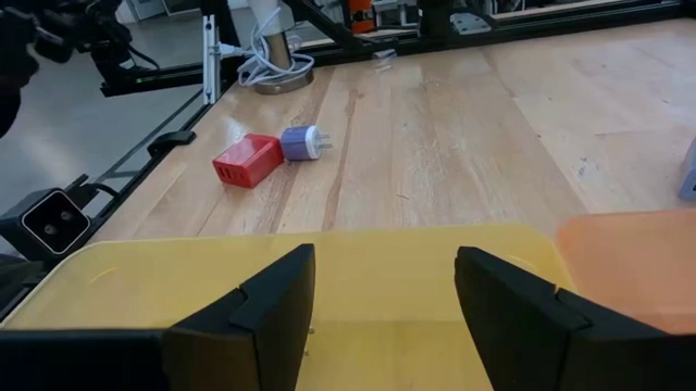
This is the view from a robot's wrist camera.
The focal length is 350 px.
For the plug, what's the left/right correction for the gripper in inches? 2 left
My fingers vs the red block: how far apart, left to right in inches? 4 left
How far should the end effector advance along its axis to be level with the red block in inches? 9
Would the plug remain out ahead of the end effector after it moves 20 inches forward? No.
